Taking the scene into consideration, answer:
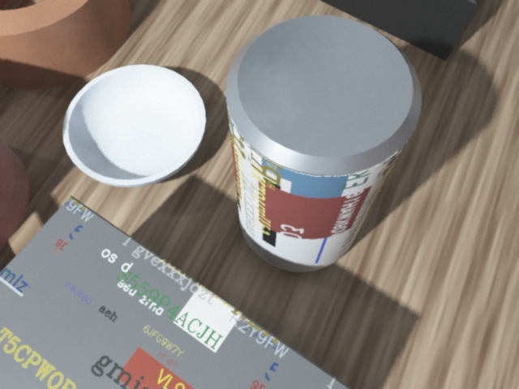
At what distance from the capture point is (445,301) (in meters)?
0.247

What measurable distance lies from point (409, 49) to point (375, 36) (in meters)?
0.171

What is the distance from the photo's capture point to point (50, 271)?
181 mm

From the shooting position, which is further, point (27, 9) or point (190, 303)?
point (27, 9)

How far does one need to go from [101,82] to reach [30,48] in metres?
0.043

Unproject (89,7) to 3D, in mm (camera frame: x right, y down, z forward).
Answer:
(-99, -109, 275)

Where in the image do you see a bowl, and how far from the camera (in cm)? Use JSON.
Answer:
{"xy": [135, 126], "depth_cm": 28.7}

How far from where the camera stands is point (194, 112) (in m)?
0.281

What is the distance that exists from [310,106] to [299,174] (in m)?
0.023

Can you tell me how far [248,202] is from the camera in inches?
7.77

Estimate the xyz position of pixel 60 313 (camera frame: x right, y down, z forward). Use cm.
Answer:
(-7.4, 4.4, 17.4)

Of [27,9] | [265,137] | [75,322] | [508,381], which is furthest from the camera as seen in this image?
[27,9]

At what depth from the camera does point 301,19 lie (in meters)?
0.167

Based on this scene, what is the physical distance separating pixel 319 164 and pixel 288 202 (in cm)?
2.9

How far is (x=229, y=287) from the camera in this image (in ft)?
0.821

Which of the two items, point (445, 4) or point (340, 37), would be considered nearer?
point (340, 37)

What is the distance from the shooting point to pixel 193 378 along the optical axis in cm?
16.5

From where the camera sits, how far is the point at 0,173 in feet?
0.795
